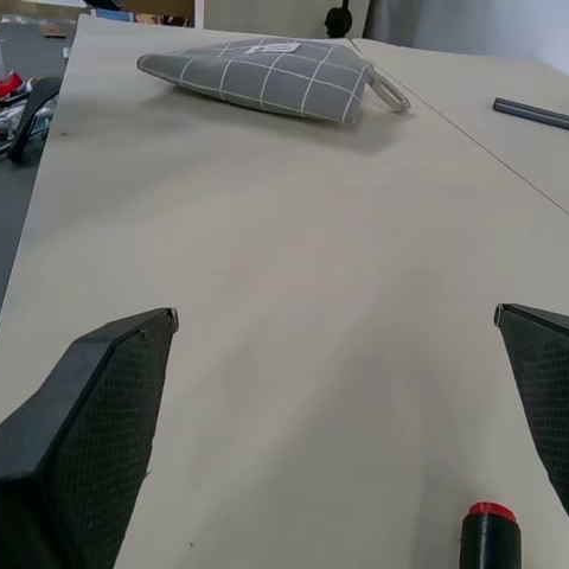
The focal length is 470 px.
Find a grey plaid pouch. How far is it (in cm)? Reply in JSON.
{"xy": [302, 77], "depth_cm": 43.3}
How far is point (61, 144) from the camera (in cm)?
36.7
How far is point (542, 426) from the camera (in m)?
0.085
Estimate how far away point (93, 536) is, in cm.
6.4
